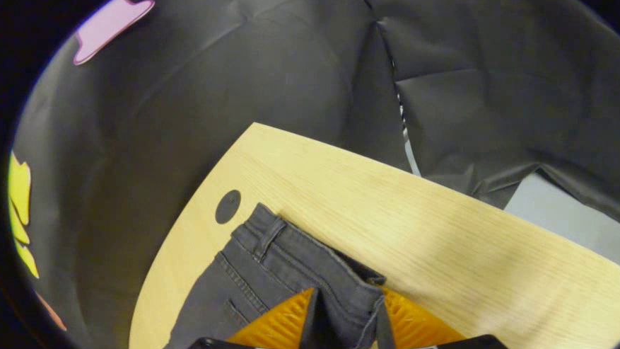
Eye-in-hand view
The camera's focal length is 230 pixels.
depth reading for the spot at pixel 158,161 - 41 centimeters
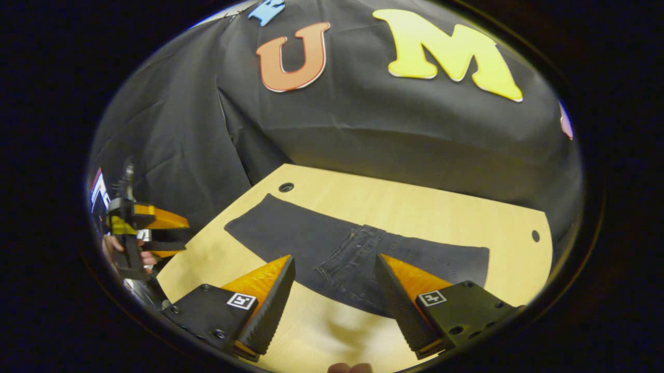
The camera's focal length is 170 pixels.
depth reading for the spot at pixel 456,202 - 40 centimeters
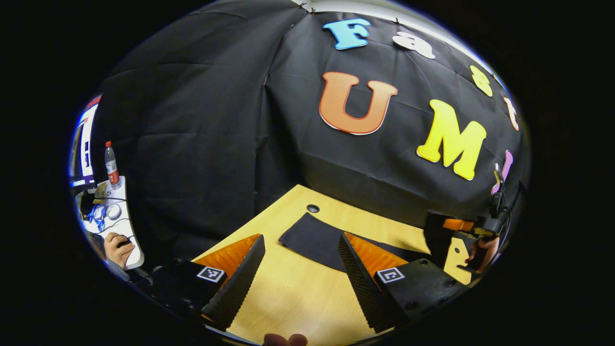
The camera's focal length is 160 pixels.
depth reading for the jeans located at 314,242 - 43 centimeters
